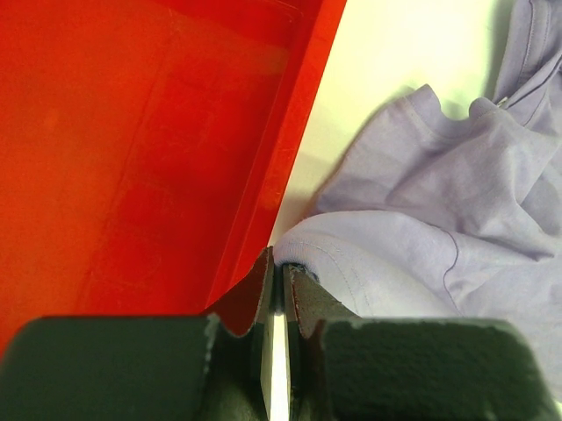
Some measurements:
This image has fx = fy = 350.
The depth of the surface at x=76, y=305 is 24.1 cm.
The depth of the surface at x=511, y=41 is 27.2 cm.
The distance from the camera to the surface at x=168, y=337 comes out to 3.3 cm.
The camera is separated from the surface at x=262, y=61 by 25.6 cm.
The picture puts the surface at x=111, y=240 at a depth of 24.4 cm.
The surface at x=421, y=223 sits 25.1 cm from the camera.
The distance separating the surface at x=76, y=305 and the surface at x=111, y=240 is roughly 5.1 cm.
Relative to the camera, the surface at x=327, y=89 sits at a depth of 26.5 cm.
